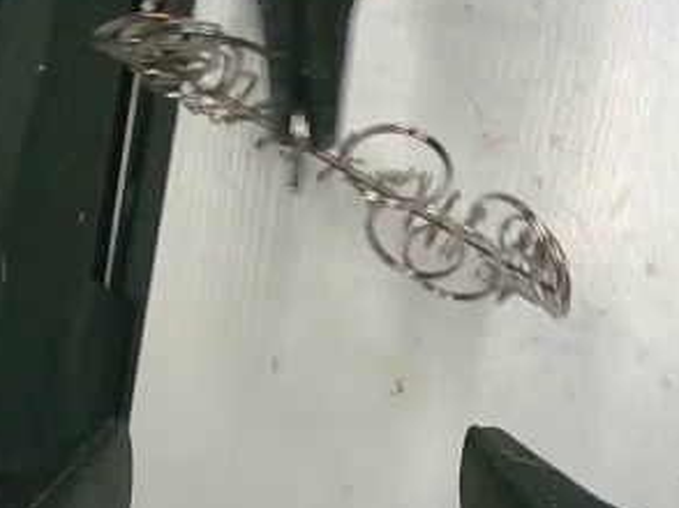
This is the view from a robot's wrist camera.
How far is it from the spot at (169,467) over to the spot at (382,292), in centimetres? 11.4 cm
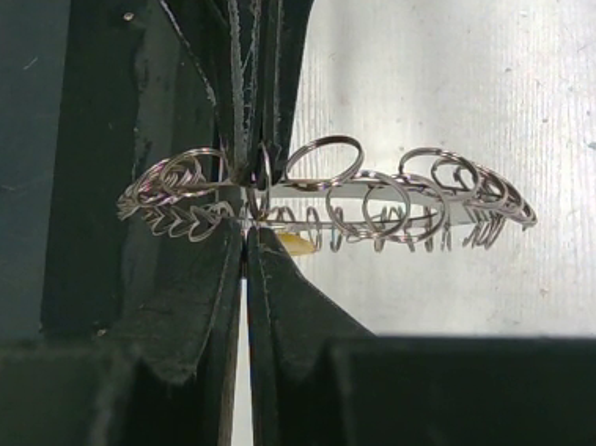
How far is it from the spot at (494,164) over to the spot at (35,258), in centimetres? 34.3 cm
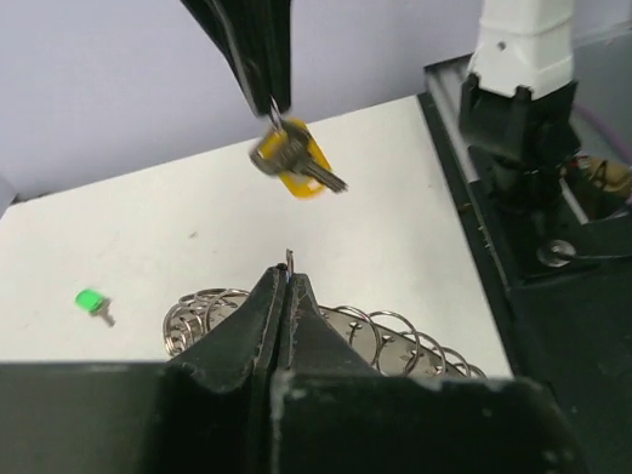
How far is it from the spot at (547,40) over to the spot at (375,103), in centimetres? 41.5 cm
